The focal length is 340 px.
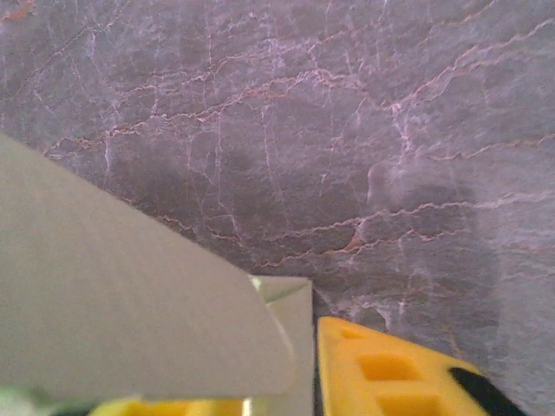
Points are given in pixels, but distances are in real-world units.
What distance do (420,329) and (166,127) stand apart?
140mm

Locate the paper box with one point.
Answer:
(103, 303)

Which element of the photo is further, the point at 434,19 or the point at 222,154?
the point at 222,154

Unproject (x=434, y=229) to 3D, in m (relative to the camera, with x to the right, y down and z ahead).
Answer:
(0.053, 0.008, 0.117)

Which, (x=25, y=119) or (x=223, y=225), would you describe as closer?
(x=223, y=225)

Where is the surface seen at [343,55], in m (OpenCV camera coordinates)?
(0.025, -0.059, 0.132)

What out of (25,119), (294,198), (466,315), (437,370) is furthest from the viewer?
(25,119)

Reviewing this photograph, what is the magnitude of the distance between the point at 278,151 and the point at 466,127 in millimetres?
69

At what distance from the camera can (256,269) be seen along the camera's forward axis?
5.61 inches

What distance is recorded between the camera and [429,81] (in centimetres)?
12.0

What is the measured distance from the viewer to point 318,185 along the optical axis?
0.134 metres

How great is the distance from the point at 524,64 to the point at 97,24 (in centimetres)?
20.4

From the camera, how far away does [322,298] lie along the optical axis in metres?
0.131

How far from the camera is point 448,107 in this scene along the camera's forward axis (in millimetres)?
117

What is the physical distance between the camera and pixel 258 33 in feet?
0.482

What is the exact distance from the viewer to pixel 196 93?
0.519 ft

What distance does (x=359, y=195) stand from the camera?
127mm

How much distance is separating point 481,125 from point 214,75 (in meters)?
0.111
